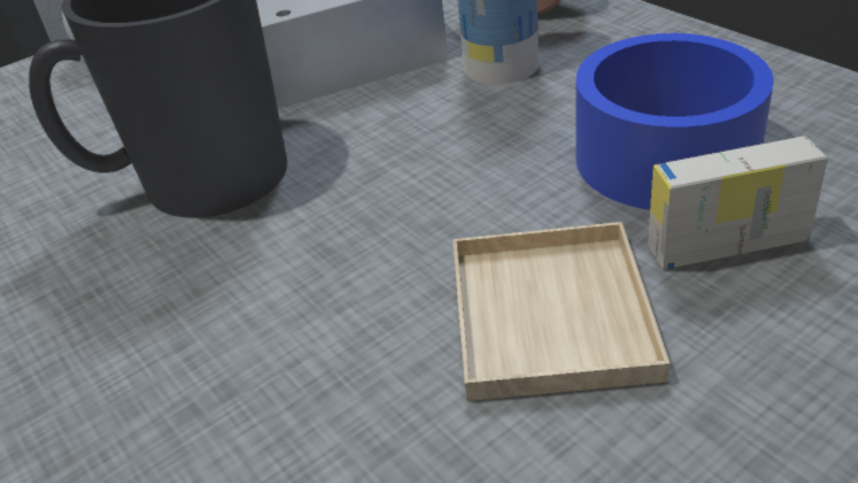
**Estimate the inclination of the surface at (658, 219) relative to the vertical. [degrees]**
0°

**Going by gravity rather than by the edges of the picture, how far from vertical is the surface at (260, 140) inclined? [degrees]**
3°

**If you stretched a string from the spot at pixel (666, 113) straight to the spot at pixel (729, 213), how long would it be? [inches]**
4.8 inches

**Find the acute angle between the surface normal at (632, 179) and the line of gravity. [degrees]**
90°

